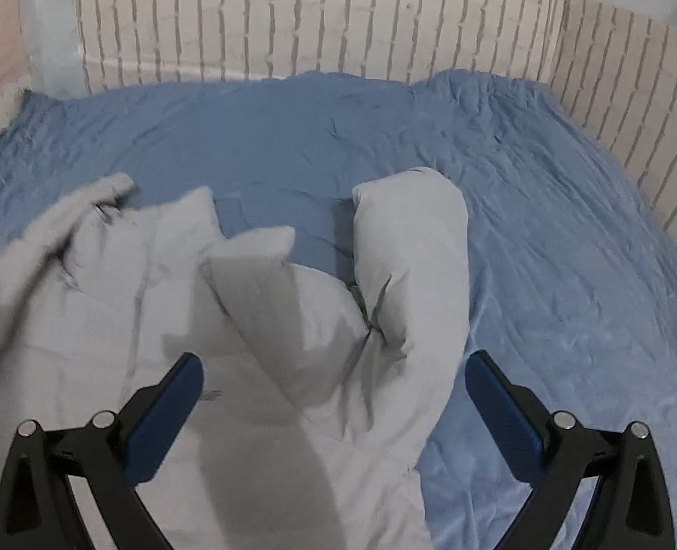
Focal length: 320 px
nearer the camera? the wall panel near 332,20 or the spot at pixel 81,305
the spot at pixel 81,305

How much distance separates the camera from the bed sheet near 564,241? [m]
about 0.433 m

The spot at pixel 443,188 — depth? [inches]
about 14.4 in

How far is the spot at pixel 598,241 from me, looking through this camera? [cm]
about 44.0 cm

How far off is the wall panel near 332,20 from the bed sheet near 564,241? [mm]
about 873 mm

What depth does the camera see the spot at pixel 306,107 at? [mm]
about 667 mm

